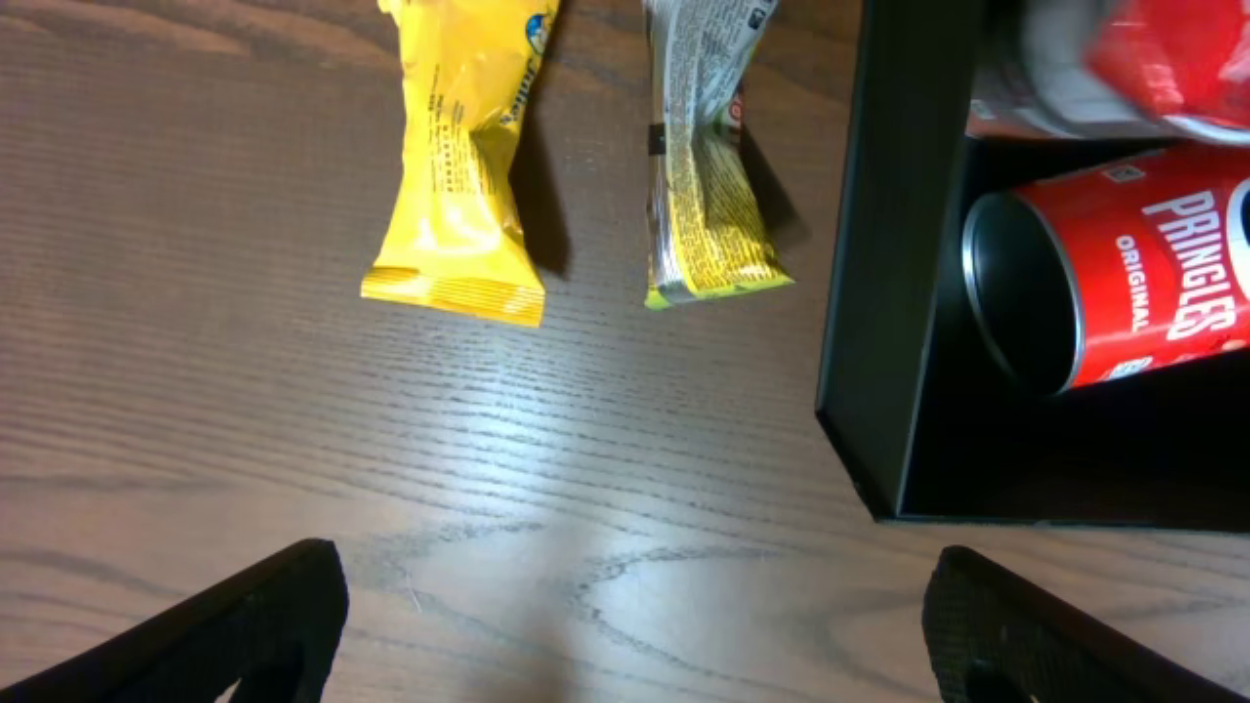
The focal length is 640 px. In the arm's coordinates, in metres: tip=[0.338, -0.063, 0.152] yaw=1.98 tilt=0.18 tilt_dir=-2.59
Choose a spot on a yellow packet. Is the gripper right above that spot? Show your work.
Yellow packet: at (454, 264)
Going straight down, the gripper lands at: (639, 326)
Gap right in the picture ≈ -0.063 m
Gap up in the picture ≈ 0.028 m
Picture right, in the arm's axes = (cos(yaw), sin(yaw)) = (cos(1.98), sin(1.98)) = (-0.398, 0.917)
Picture up, in the arm's axes = (-sin(yaw), cos(yaw)) = (-0.917, -0.398)
Move = gap right × picture right + gap up × picture up = -0.063 × (-0.398, 0.917) + 0.028 × (-0.917, -0.398) = (-0.001, -0.069) m
New position = tip + move = (0.338, -0.063) + (-0.001, -0.069) = (0.337, -0.132) m
Length of the move = √((-0.001)² + (-0.069)²) = 0.069 m
Lined up (within 0.02 m)? 0.069 ≥ 0.02, so no
